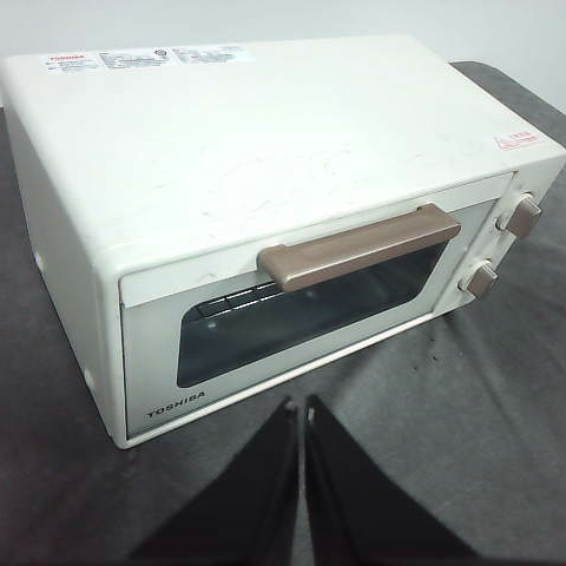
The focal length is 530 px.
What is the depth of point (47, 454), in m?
0.383
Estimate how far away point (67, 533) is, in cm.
35.0
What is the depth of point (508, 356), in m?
0.540
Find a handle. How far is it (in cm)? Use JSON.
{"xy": [300, 265], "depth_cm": 28.7}
